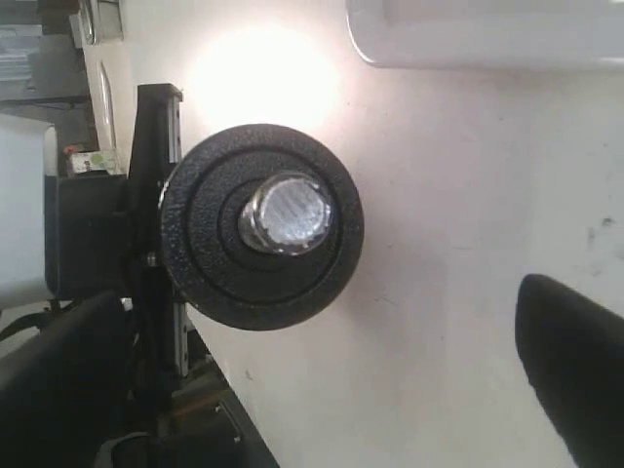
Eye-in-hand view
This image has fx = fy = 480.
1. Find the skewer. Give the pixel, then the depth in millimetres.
Can't see any skewer.
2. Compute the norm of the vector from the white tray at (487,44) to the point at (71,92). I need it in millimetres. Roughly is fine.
3176
